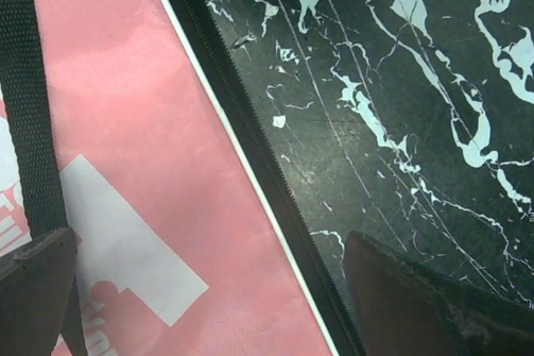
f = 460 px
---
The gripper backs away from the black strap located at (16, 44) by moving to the right.
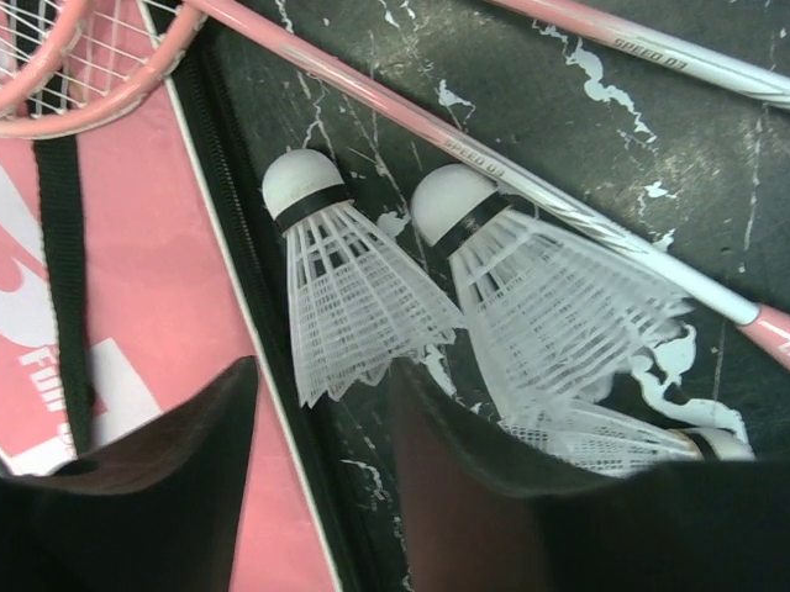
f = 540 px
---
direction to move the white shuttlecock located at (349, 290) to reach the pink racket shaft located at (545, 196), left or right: right
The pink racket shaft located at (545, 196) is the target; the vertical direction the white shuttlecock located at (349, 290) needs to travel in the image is up.
